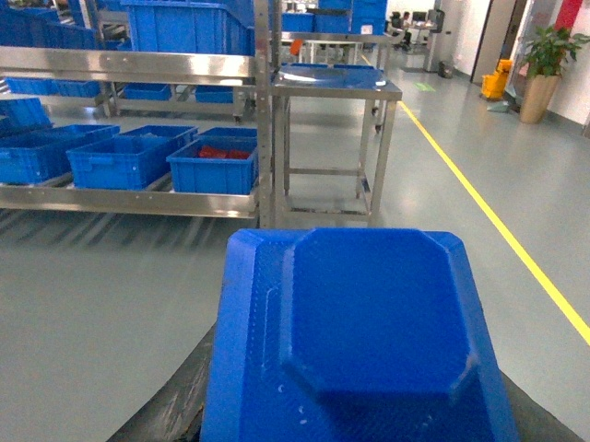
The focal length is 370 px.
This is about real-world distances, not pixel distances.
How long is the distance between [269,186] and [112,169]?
26.72 inches

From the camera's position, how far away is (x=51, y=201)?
1.61 metres

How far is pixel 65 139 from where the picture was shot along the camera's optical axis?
1.92 metres

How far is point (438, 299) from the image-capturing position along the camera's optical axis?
0.209 feet

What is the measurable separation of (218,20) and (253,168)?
0.62 metres

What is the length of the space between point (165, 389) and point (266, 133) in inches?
61.09

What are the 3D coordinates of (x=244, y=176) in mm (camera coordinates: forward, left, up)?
(1577, 249, 230)

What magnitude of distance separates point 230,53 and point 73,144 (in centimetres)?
104.3

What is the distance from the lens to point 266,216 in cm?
178.2

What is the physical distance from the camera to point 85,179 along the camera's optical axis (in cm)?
162.3

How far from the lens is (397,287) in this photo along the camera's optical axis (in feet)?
0.21

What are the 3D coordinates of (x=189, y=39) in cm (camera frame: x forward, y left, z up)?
(128.4, 39.5, 66.6)

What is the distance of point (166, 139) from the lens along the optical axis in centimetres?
195.6

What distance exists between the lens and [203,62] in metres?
1.30

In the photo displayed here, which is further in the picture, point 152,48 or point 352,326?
point 152,48

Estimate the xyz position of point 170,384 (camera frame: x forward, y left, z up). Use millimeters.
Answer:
(71, 25, -29)

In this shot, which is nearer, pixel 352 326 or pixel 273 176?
pixel 352 326

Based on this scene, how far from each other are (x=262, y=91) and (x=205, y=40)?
276 millimetres

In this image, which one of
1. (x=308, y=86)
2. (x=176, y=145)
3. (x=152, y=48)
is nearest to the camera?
(x=152, y=48)

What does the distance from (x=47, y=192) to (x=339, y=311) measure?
6.218ft

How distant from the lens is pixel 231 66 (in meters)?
1.30

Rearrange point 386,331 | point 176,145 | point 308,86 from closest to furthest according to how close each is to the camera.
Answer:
1. point 386,331
2. point 308,86
3. point 176,145

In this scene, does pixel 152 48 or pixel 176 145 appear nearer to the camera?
pixel 152 48
